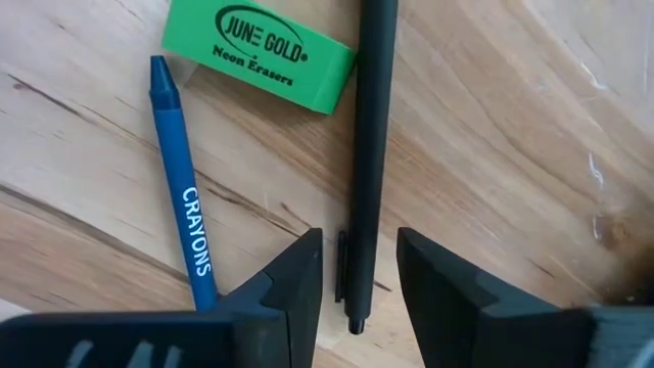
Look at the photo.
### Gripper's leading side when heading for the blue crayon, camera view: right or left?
Left

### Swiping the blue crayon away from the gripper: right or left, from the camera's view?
Left

